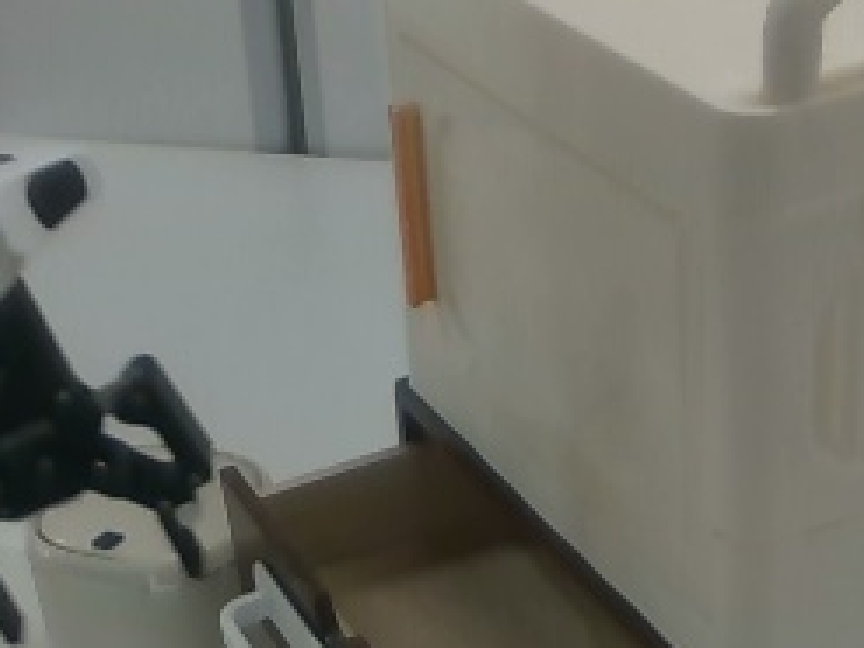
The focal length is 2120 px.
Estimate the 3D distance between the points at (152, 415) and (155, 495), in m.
0.041
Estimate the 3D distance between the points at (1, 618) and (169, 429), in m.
0.126
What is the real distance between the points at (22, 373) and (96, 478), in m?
0.065
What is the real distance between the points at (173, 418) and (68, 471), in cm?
5.1
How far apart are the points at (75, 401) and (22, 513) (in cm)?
6.1
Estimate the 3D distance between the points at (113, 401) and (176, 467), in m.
0.040
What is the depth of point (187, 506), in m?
0.944
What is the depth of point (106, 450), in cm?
94.7
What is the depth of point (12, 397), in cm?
87.8
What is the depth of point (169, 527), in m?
0.945
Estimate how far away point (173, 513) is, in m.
0.946
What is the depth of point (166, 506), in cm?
93.7
